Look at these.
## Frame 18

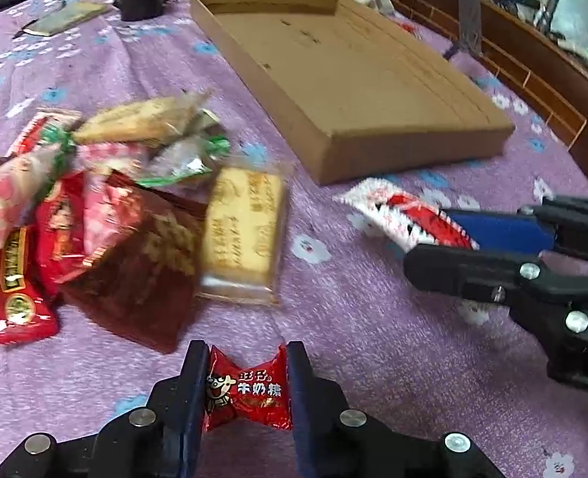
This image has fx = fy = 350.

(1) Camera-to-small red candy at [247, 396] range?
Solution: 4.0 inches
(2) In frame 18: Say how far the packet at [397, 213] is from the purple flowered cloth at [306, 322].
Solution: 2.4 inches
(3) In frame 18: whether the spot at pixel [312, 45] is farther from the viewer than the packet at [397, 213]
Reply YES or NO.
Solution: YES
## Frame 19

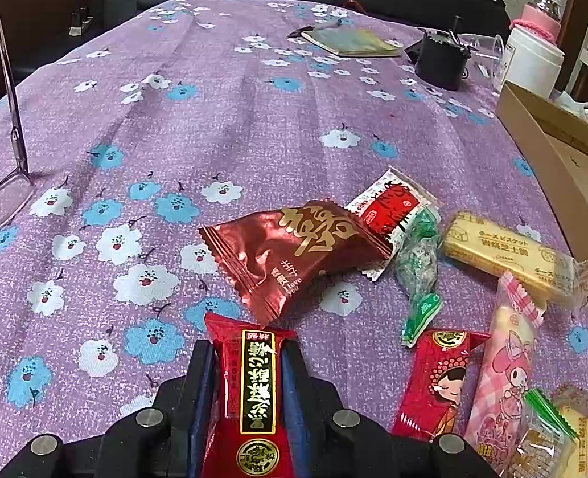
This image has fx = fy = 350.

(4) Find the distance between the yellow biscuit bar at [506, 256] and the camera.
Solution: 6.1 inches
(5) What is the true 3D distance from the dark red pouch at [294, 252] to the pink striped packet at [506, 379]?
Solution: 4.1 inches
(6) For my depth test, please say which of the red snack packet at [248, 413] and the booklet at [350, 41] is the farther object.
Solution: the booklet
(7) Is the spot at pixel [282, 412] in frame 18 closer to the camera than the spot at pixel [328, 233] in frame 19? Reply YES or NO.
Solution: YES
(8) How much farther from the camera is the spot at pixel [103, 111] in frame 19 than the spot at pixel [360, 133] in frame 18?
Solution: 1.8 inches
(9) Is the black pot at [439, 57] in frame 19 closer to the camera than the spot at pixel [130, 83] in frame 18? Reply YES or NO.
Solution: NO
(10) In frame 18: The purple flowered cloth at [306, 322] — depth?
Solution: 5.9 inches
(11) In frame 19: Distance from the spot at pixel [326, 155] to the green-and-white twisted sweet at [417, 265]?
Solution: 3.9 inches
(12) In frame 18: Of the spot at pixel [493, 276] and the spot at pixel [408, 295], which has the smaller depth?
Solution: the spot at pixel [493, 276]
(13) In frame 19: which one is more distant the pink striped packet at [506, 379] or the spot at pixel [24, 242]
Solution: the spot at pixel [24, 242]
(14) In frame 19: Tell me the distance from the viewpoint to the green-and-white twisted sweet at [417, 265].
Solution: 6.0 inches
